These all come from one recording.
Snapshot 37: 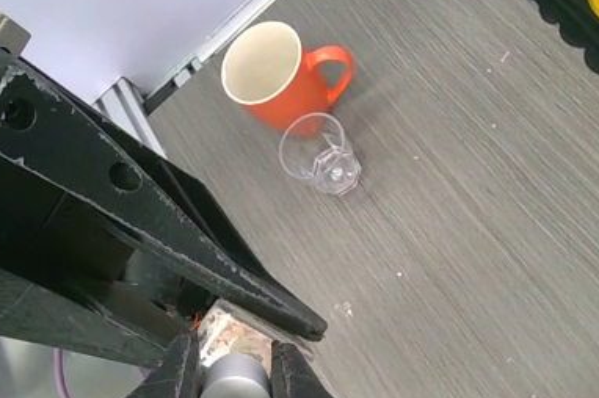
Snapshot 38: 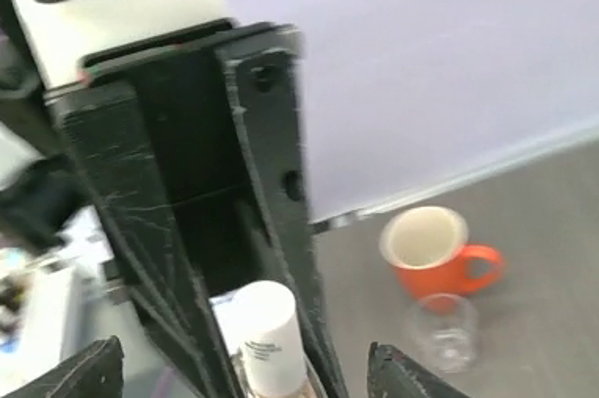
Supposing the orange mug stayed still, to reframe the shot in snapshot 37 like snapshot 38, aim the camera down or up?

up

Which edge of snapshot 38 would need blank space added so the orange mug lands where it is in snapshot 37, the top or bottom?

bottom

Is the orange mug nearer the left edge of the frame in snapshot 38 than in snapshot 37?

no

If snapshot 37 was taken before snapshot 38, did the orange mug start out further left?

yes

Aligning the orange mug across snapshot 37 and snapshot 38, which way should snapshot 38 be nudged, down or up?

up

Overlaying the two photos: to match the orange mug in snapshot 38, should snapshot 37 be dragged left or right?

right

